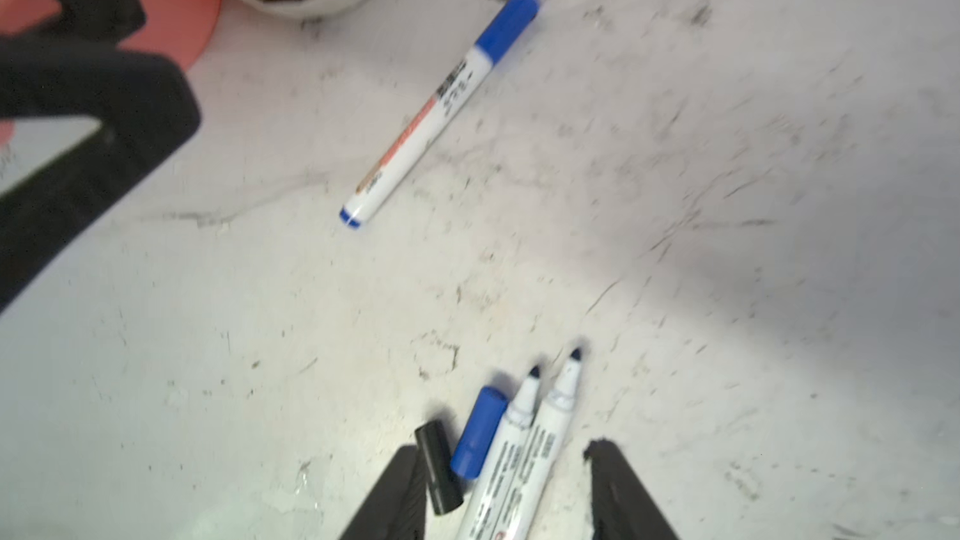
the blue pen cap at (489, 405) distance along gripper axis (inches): 3
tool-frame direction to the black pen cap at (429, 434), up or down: down
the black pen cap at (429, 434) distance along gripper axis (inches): 3
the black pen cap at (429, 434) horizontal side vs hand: left
